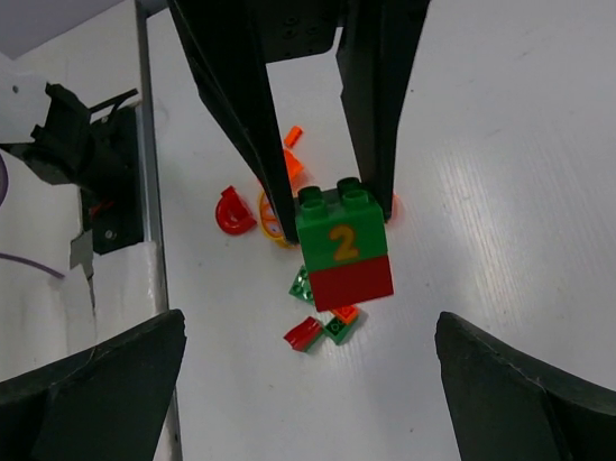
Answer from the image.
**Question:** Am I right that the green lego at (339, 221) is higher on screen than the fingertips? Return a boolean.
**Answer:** True.

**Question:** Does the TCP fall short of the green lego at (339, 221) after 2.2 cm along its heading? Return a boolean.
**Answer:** true

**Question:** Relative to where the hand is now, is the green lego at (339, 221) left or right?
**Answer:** Right, judging by the image.

